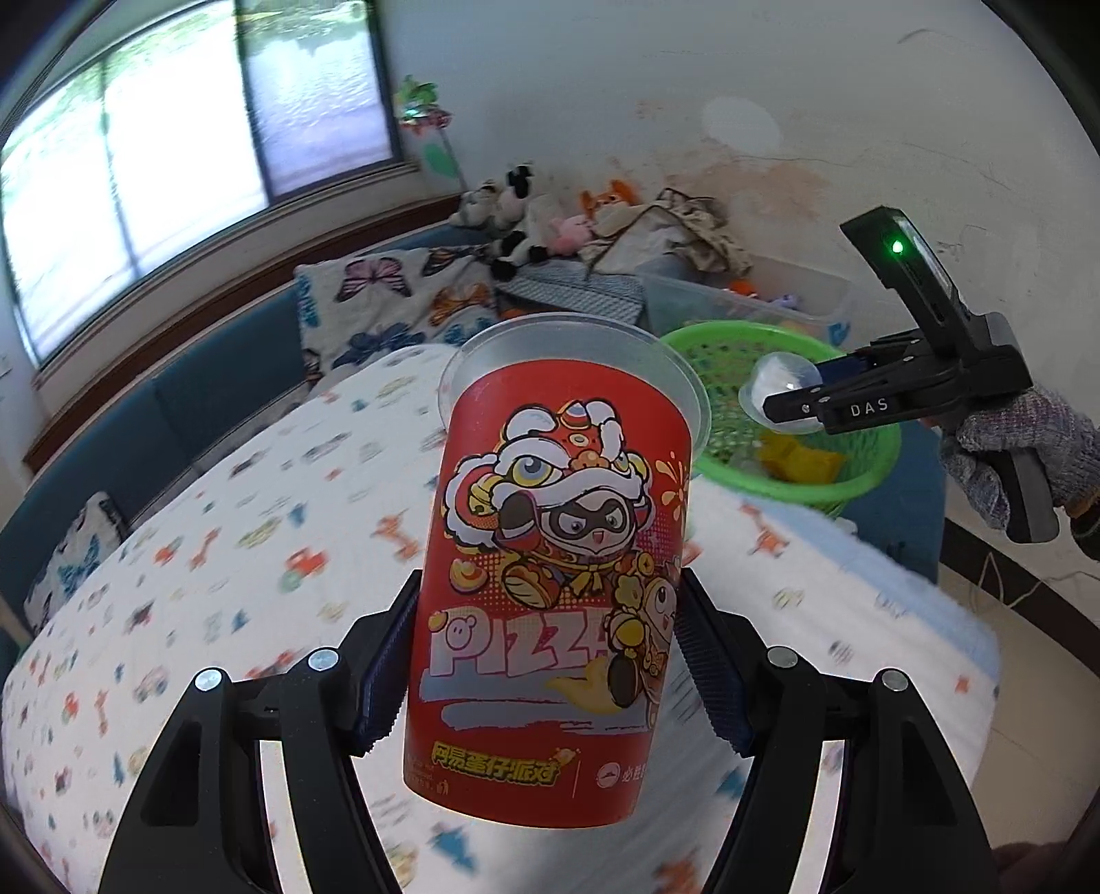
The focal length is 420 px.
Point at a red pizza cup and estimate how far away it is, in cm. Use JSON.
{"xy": [578, 423], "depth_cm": 9.2}
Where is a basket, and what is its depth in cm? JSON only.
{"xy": [723, 352], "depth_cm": 45.5}
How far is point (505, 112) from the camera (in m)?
1.059
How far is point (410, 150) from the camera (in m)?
1.531
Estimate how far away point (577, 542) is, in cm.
8.3
